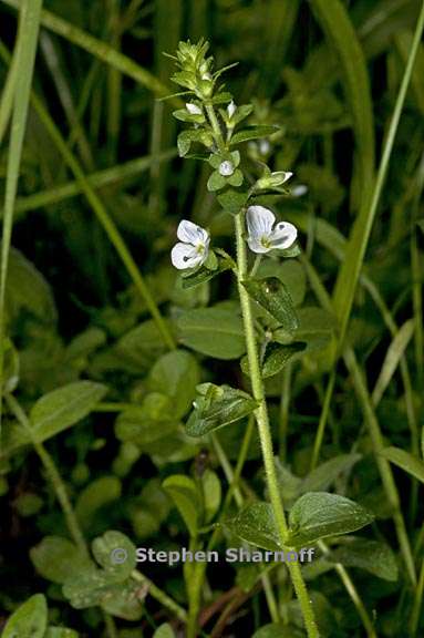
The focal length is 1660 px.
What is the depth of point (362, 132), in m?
0.363
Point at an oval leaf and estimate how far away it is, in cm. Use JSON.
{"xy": [64, 408], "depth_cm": 29.4}
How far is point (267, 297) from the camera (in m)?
0.236
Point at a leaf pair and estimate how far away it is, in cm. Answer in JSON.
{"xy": [301, 521], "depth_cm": 24.4}
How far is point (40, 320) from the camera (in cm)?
36.1
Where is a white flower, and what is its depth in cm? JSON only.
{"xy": [268, 230], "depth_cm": 23.8}
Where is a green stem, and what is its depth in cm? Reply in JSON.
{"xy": [266, 426], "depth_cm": 23.8}
